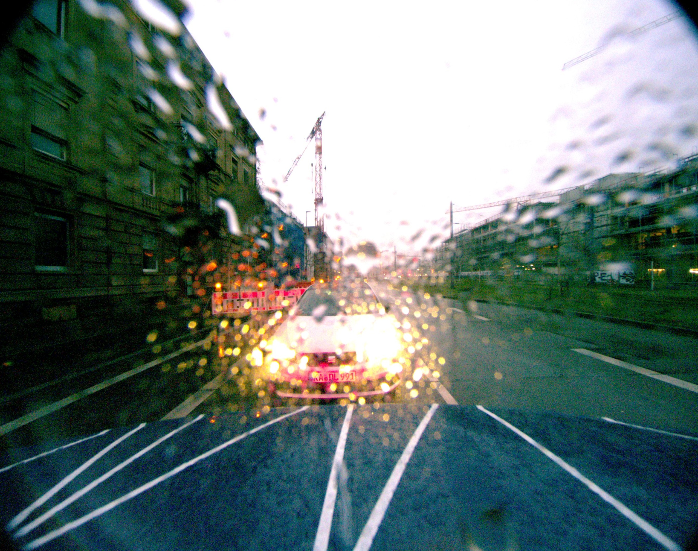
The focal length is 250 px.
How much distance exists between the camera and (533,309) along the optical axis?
375 inches

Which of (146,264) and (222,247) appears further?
(222,247)

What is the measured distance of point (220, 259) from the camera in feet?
58.1

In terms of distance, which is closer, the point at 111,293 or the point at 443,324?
the point at 443,324

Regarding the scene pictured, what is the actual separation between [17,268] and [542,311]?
54.8ft

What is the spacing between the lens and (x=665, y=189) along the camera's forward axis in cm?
3653

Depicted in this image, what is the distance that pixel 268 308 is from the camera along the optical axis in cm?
1109

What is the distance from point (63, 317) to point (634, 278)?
70757mm

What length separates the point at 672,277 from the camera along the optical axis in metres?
36.2

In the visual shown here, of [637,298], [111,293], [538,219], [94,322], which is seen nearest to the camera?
[94,322]

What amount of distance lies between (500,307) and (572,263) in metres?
58.4

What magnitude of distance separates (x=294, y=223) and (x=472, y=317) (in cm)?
2842

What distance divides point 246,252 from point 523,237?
7451cm

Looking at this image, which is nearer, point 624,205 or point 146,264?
point 146,264

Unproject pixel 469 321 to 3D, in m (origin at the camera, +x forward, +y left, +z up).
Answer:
(8.20, -4.04, -1.54)

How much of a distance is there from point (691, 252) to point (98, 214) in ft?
194

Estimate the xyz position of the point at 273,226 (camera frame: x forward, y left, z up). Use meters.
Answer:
(24.63, 7.38, 4.81)

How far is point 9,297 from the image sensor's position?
697cm

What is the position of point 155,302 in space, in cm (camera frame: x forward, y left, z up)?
(1205, 927, -132)

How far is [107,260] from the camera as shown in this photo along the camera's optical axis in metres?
9.65

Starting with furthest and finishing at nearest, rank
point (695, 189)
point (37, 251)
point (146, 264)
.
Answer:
point (695, 189) > point (146, 264) > point (37, 251)

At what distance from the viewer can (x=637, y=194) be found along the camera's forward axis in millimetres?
43919

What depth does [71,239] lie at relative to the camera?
340 inches
